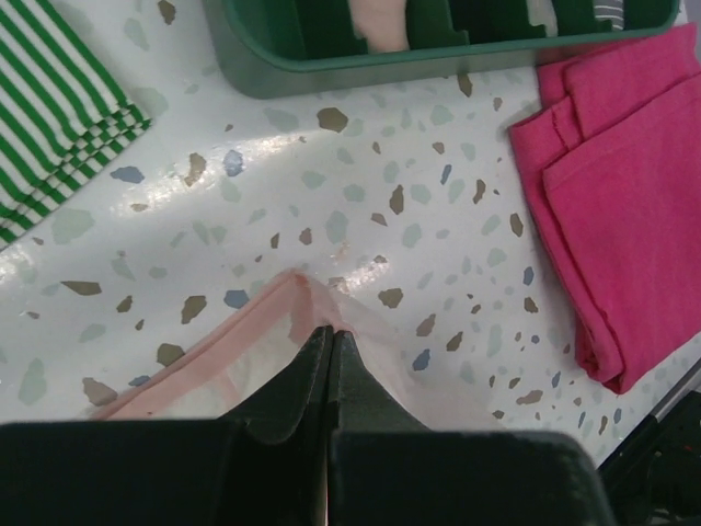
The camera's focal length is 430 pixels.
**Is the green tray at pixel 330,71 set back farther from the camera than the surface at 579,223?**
No

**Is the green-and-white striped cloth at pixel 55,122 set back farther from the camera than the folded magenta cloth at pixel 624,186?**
No

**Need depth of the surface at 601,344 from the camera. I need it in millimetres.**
Around 351 millimetres

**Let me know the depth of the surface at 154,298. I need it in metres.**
Around 0.241 metres

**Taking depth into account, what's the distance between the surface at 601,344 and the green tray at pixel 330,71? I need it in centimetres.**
Around 30.6 centimetres

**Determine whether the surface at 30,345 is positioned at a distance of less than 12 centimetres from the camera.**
No

